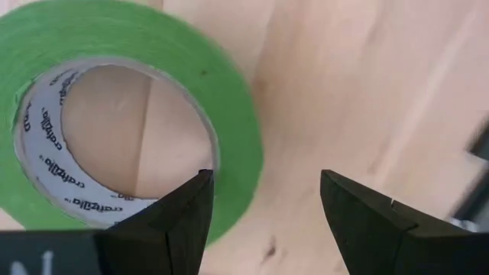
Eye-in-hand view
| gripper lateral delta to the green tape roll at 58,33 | left: 7.5 centimetres |
